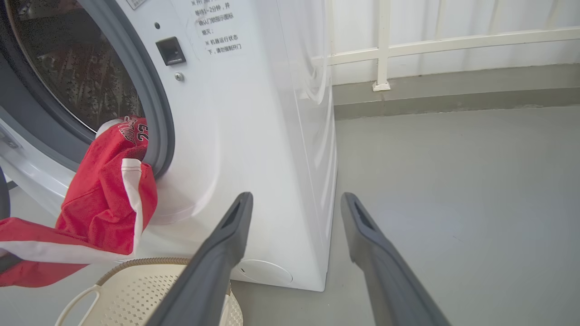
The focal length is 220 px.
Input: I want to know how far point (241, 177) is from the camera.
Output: About 24.9 cm from the camera.
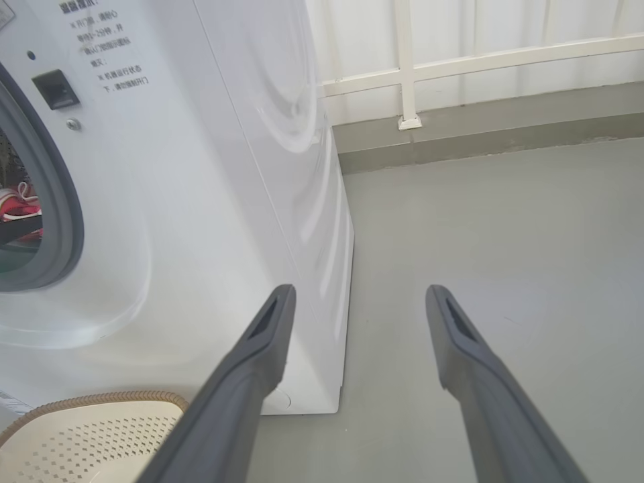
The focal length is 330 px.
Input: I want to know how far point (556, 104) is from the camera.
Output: About 90.7 cm from the camera.
